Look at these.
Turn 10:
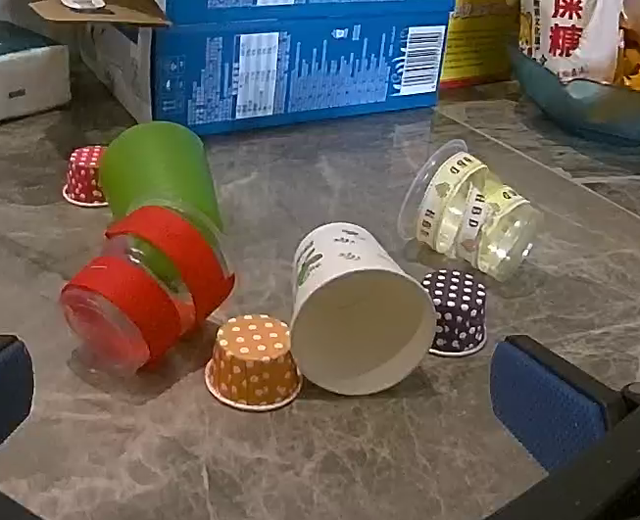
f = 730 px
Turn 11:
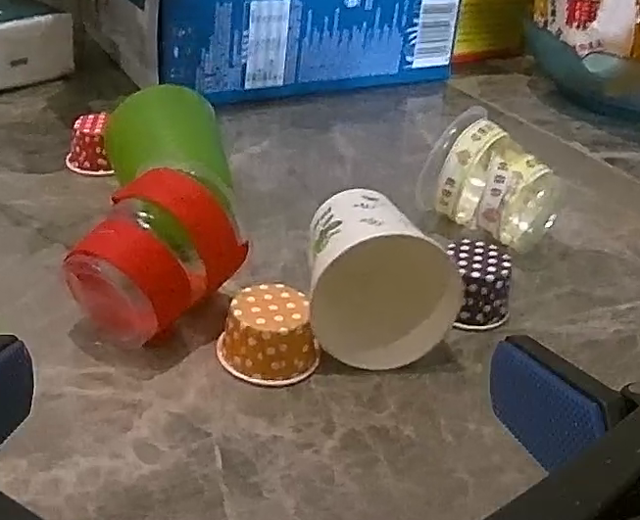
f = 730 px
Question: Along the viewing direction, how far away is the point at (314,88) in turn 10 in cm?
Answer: 65.3 centimetres

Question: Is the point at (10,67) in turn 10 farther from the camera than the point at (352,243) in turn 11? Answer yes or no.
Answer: yes

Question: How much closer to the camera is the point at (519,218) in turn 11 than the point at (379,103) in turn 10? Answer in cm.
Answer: 27.8 centimetres

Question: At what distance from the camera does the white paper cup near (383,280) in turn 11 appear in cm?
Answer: 32.6 centimetres

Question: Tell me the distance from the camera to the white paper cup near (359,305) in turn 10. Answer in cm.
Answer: 34.5 centimetres

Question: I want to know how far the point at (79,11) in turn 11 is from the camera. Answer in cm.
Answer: 69.5 centimetres

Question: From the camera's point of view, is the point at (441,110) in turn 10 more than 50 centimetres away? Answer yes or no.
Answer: yes

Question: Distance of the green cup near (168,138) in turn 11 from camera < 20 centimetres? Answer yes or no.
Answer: no

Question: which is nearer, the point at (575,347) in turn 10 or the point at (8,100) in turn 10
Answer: the point at (575,347) in turn 10

